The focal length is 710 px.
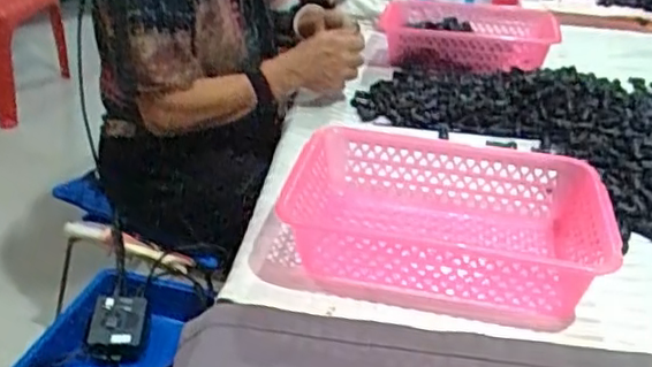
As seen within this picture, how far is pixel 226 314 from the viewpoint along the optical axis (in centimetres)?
62.9

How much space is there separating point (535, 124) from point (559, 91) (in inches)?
2.85

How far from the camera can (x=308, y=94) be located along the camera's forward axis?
1.09 m

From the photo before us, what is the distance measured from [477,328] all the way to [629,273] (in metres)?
0.20

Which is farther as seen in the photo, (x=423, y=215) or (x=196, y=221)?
(x=196, y=221)

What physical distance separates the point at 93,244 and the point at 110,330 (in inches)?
8.14

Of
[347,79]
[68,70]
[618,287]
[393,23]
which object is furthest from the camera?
[68,70]

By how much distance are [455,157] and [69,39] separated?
2054 mm

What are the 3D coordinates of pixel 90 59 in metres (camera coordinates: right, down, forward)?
(-0.842, -0.445, 2.521)

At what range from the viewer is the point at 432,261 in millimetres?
642

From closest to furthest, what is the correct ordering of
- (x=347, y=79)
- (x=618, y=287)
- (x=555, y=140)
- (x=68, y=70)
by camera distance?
1. (x=618, y=287)
2. (x=555, y=140)
3. (x=347, y=79)
4. (x=68, y=70)

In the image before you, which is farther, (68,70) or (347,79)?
(68,70)

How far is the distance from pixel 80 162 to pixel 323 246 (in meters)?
1.84

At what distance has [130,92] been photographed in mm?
998

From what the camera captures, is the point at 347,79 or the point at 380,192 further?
the point at 347,79

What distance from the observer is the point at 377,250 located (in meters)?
0.64

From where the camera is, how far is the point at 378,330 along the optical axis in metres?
0.61

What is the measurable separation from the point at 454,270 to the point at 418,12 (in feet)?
2.88

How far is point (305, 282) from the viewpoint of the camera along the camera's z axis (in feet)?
2.25

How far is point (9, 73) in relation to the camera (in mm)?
2085

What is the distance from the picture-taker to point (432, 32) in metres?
1.21

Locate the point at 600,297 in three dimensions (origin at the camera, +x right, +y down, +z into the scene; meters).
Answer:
(0.268, 0.111, 0.689)

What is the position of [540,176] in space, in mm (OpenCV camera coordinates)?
(236, -8, 776)
